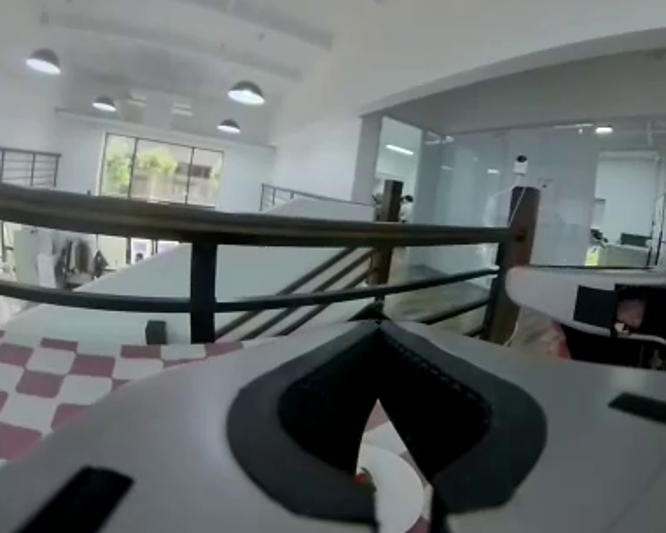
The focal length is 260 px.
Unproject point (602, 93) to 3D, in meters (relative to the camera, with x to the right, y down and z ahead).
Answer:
(2.488, -1.438, 1.315)

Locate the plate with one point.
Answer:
(397, 497)

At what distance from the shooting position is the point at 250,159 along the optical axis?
5599mm

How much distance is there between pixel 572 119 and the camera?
1975 millimetres

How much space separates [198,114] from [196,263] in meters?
5.759

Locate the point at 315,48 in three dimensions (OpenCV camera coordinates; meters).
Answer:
(-0.407, -3.490, 3.352)

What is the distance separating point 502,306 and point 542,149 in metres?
2.610

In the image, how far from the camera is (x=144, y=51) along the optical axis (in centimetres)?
330.1

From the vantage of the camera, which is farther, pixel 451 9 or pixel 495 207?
pixel 495 207

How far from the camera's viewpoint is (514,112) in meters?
2.326

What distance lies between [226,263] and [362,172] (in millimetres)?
2337

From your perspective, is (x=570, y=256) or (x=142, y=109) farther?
(x=142, y=109)

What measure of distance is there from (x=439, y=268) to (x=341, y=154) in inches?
90.66

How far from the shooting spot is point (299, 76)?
169.04 inches

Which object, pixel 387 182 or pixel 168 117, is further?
pixel 168 117

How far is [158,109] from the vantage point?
435.6 cm

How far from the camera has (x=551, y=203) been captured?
2549mm

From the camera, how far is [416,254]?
4.273m
